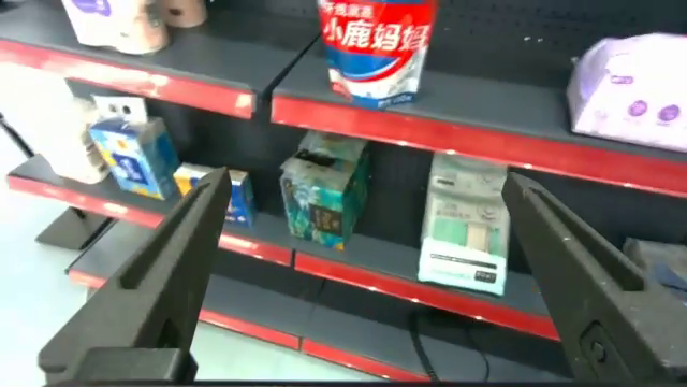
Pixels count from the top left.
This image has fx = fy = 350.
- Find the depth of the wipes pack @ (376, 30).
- 43 cm
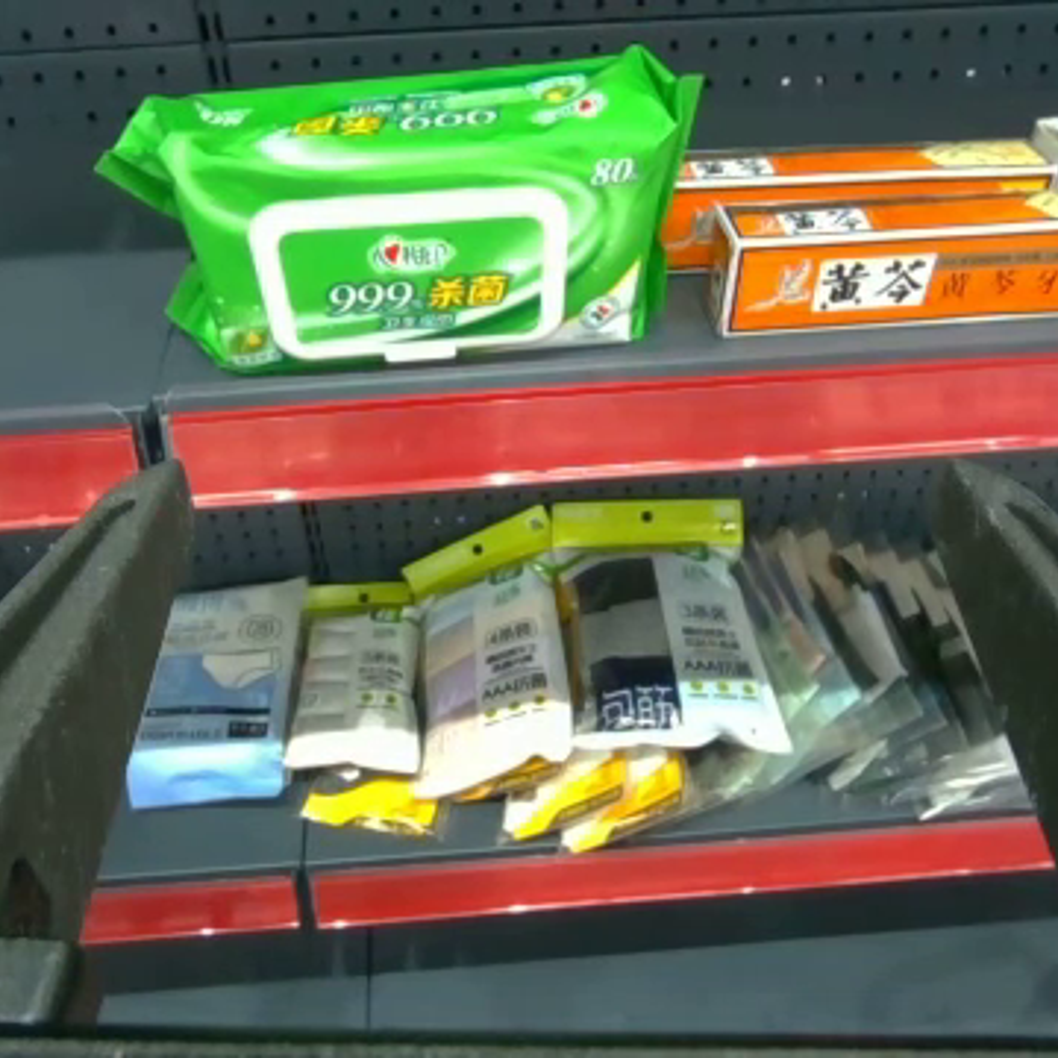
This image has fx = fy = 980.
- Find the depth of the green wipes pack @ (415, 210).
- 34 cm
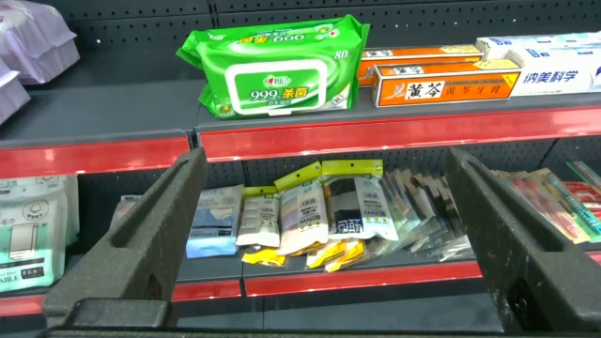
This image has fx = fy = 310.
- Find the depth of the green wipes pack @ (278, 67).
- 34 cm
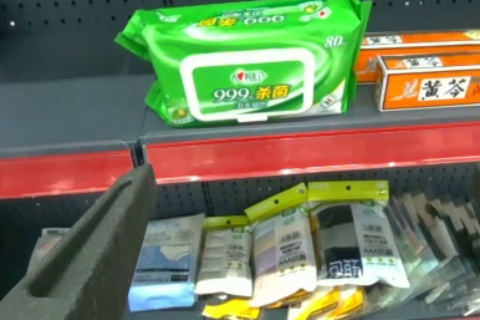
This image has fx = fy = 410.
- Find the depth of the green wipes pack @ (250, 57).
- 34 cm
